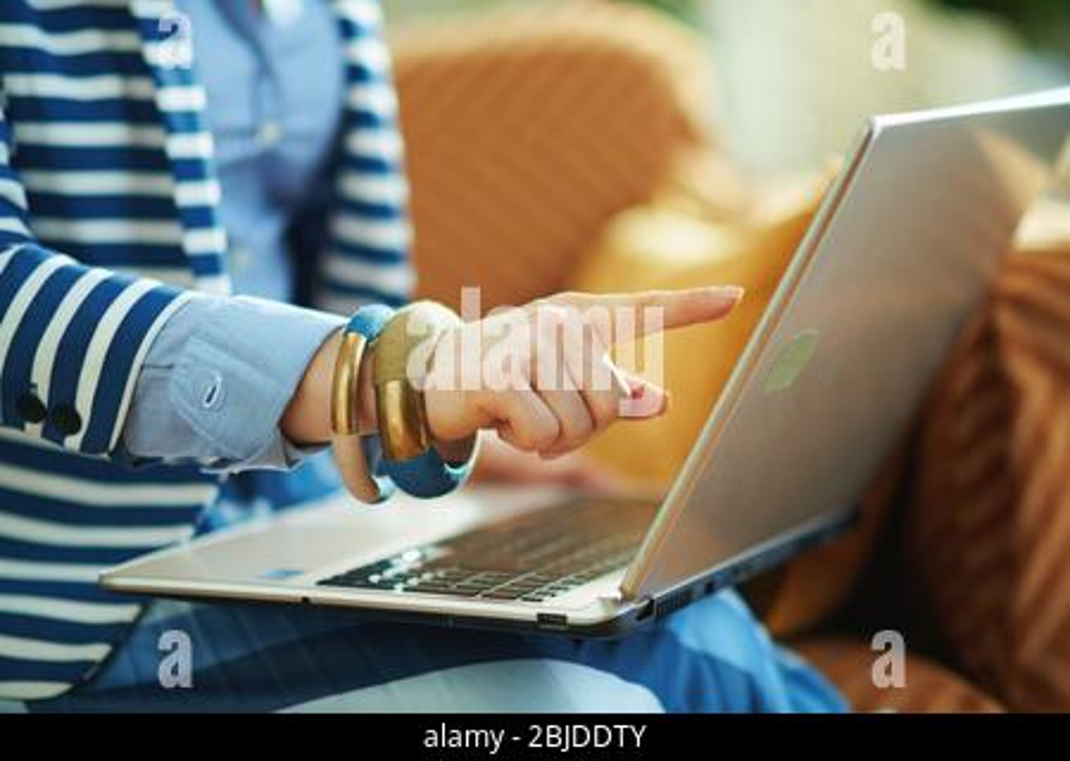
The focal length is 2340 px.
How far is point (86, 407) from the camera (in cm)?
112.0
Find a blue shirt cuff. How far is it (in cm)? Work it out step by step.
Pixel: (224, 384)
Endpoints: (136, 460), (310, 310)
Size in pixels = √((310 - 136)² + (460 - 310)²) = 230 px
Physical size ≈ 10.9 cm
Distance from the camera = focal length × physical size / size in pixels = 2340 × 10.9 / 230 = 110.9 cm
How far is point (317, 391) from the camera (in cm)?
111.3
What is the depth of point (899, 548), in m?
1.566
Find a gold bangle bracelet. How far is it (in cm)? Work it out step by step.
Pixel: (350, 422)
Endpoints: (345, 334), (360, 500)
Size in pixels = √((360 - 345)² + (500 - 334)²) = 167 px
Physical size ≈ 7.8 cm
Distance from the camera = focal length × physical size / size in pixels = 2340 × 7.8 / 167 = 109.3 cm
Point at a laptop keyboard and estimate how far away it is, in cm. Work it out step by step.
Pixel: (514, 555)
Endpoints: (319, 583), (645, 531)
Size in pixels = √((645 - 319)² + (583 - 531)²) = 330 px
Physical size ≈ 17.8 cm
Distance from the camera = focal length × physical size / size in pixels = 2340 × 17.8 / 330 = 126.2 cm
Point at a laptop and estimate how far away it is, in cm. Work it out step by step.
Pixel: (750, 438)
Endpoints: (115, 588), (1064, 146)
Size in pixels = √((1064 - 115)² + (588 - 146)²) = 1047 px
Physical size ≈ 54.1 cm
Distance from the camera = focal length × physical size / size in pixels = 2340 × 54.1 / 1047 = 120.9 cm
